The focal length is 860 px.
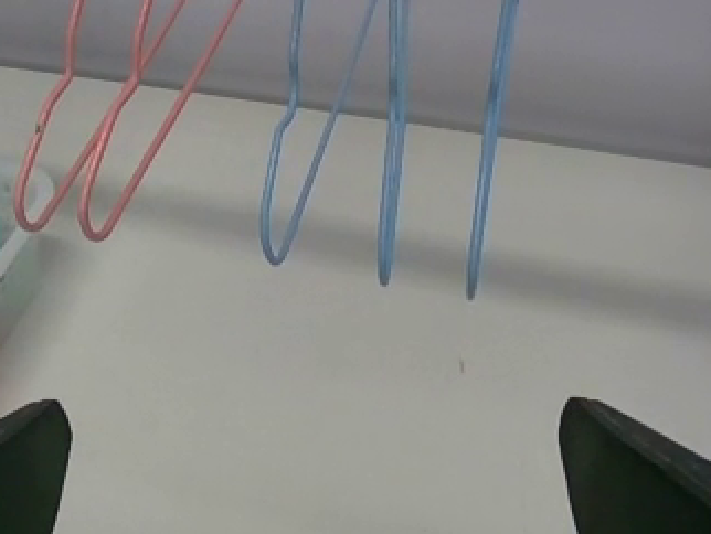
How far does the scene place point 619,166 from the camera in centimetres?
84.1

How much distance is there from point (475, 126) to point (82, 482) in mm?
528

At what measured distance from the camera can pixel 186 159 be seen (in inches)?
33.62

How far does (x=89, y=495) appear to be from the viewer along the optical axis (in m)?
0.60

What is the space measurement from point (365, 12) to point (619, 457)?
0.77m

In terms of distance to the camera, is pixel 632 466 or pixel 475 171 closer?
pixel 632 466

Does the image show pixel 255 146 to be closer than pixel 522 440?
No

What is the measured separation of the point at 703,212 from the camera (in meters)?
0.80

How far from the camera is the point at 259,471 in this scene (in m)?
0.62

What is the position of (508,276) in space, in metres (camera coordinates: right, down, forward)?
(0.131, 0.009, 0.745)

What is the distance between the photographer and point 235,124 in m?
0.89

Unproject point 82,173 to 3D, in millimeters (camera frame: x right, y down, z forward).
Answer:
(-268, -92, 842)

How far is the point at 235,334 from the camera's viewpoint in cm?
70.3

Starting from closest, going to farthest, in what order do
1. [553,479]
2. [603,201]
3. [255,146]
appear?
[553,479], [603,201], [255,146]

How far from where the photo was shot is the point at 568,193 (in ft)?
2.67

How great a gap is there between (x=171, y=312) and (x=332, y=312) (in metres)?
0.14

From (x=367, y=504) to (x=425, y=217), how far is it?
11.60 inches

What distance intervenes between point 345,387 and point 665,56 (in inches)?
16.73

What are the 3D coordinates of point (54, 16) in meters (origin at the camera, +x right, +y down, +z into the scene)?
(-0.331, -0.274, 0.945)

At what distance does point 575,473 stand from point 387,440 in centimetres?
49.7

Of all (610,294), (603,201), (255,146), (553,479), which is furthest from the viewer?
(255,146)

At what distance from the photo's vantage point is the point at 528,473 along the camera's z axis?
2.018 feet

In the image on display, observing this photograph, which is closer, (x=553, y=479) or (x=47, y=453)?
(x=47, y=453)
